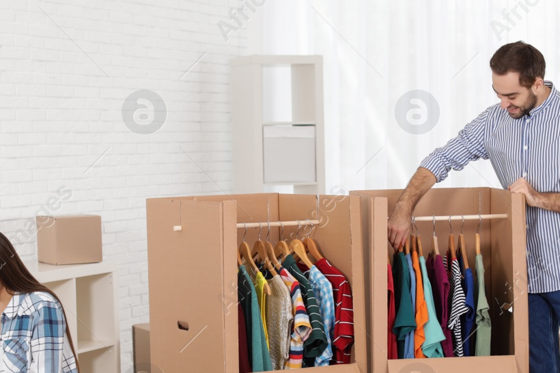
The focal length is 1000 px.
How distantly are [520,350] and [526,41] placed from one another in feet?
8.81

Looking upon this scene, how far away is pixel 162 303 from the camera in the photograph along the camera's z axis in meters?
3.33

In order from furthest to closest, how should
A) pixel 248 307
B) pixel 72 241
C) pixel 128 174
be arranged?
pixel 128 174
pixel 72 241
pixel 248 307

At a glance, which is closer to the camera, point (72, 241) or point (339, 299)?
point (339, 299)

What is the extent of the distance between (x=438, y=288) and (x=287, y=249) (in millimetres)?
524

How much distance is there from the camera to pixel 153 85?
18.5ft

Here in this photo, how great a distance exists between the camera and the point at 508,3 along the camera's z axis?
18.3 feet

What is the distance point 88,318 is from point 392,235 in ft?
6.90

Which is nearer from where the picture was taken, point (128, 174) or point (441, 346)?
point (441, 346)

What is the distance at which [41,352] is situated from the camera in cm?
297

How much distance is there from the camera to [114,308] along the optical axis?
4798 mm

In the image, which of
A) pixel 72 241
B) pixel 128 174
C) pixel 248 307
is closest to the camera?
pixel 248 307

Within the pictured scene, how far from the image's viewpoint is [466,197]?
357 centimetres

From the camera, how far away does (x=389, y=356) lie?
3258 millimetres

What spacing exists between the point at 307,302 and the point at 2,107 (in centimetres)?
225

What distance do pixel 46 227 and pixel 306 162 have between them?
1.71 metres

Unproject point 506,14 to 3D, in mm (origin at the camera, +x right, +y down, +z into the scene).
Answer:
(1247, -945, 5557)

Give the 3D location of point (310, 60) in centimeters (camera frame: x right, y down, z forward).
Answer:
(17, -72, 576)

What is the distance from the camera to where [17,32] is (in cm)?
484

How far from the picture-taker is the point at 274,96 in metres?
6.23

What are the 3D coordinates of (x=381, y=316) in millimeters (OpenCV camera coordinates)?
(326, 416, 3179)

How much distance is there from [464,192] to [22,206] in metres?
2.29

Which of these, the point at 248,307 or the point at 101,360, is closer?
the point at 248,307
